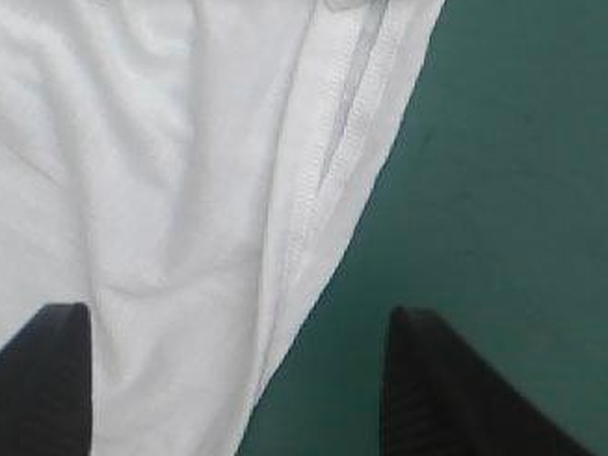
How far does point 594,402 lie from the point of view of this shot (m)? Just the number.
0.343
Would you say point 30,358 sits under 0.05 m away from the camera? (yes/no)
No.
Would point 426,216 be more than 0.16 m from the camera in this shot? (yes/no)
Yes.
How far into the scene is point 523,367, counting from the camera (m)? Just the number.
0.345
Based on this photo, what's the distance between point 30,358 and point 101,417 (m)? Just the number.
0.252
